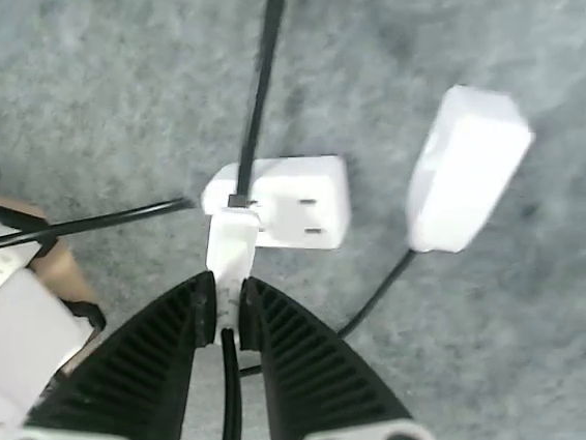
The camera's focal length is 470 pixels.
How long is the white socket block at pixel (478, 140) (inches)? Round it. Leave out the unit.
2

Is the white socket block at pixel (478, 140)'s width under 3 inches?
Yes

